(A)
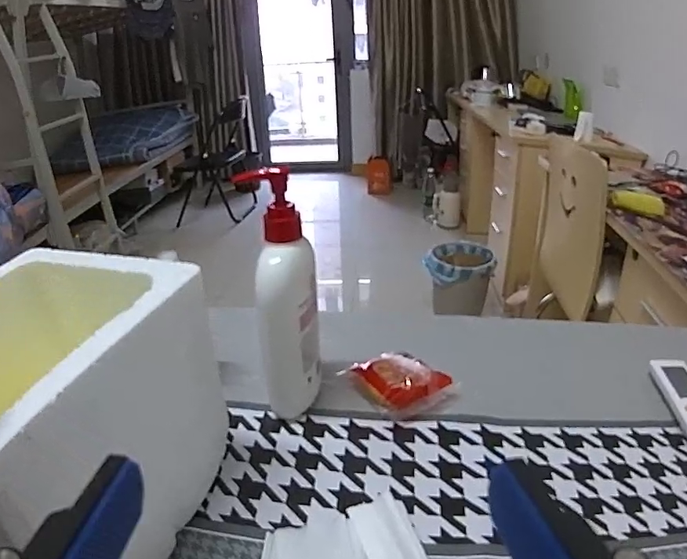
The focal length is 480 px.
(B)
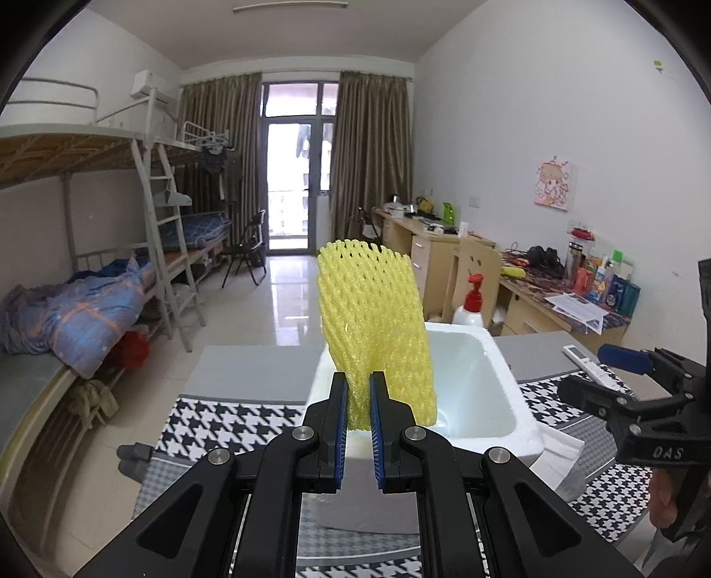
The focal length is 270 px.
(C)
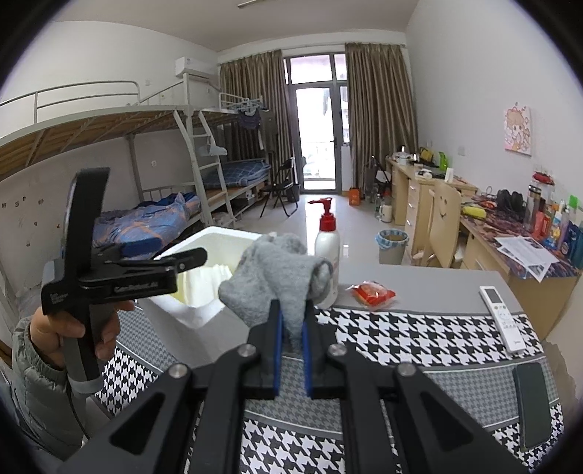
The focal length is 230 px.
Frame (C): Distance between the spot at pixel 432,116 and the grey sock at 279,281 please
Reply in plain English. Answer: Best guess: 10.5 ft.
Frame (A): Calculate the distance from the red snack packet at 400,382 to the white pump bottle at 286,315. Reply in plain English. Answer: My estimate is 0.4 ft.
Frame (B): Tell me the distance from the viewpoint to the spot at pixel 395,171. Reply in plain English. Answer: Around 11.3 ft.
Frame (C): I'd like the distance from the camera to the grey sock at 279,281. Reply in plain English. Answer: Roughly 0.4 ft.
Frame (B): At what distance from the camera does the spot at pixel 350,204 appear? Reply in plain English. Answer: The spot at pixel 350,204 sits about 11.6 ft away.
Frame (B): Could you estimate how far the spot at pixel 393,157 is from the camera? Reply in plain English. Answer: Close to 11.0 ft.
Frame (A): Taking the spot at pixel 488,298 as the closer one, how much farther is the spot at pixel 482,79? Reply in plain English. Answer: Estimated 3.3 ft.
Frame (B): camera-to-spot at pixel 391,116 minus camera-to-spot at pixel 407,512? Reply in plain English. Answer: The gap is 9.5 ft.
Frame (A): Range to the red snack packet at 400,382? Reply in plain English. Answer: 1.3 ft or so.
